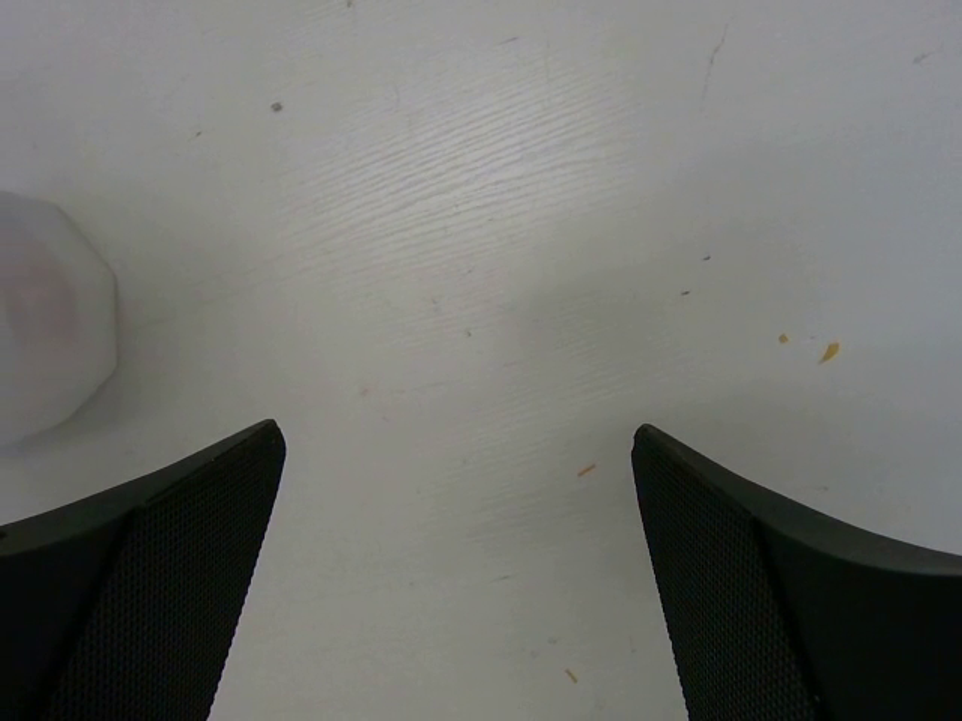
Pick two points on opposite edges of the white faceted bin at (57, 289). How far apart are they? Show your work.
Physical size ≈ 13.8 cm
Edges: (58, 209), (58, 422)
Size in the image = 422 - 209 = 213 px
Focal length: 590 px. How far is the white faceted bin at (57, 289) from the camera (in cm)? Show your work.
Depth = focal length × physical size / size in the image = 590 × 13.8 / 213 = 38.2 cm
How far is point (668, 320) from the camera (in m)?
0.34
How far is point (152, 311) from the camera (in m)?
0.39
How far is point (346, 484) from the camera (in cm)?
38.7
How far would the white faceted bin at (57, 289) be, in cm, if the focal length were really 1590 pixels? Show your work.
Depth = focal length × physical size / size in the image = 1590 × 13.8 / 213 = 103.0 cm
